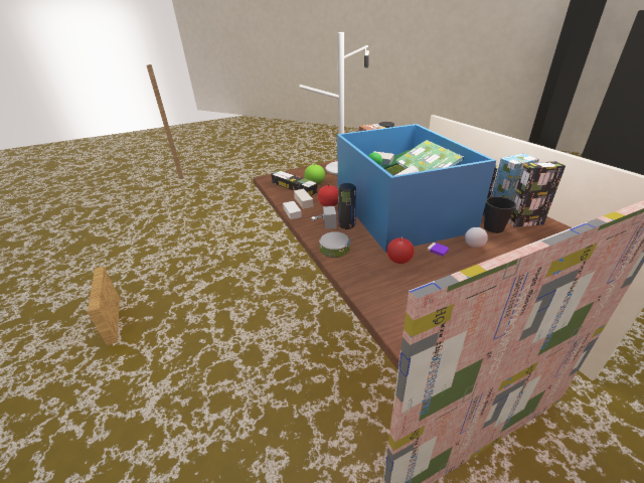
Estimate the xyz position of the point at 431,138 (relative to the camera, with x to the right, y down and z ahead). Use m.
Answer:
(0.362, -0.342, 1.116)

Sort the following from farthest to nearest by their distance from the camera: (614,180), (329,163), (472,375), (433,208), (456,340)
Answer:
(329,163)
(614,180)
(433,208)
(472,375)
(456,340)

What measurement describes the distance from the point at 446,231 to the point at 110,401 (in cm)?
136.7

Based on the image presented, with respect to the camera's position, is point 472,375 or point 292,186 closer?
point 472,375

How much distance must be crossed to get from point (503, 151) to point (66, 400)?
1.976 metres

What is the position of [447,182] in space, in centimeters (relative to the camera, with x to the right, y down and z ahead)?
(32.2, -15.1, 86.6)

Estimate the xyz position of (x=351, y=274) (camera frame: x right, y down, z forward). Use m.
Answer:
(0.076, 0.083, 0.857)

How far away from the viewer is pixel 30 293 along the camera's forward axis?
1.843m

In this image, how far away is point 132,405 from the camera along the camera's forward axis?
1.272 metres

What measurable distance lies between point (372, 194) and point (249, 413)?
35.67 inches

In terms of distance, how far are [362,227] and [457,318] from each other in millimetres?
501

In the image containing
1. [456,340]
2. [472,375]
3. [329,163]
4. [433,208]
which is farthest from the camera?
[329,163]

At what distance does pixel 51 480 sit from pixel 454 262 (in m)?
1.407

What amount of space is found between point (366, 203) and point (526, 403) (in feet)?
2.582

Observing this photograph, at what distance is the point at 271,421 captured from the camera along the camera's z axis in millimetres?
1199

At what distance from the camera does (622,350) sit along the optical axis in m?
1.384

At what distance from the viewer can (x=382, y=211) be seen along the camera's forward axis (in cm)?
89.4

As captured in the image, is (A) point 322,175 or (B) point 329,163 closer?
(A) point 322,175

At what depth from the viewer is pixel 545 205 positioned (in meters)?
0.978

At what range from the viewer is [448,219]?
935 millimetres

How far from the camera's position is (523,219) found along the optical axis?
0.998m

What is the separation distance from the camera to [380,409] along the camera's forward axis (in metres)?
1.220

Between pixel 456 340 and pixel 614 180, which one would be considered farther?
pixel 614 180
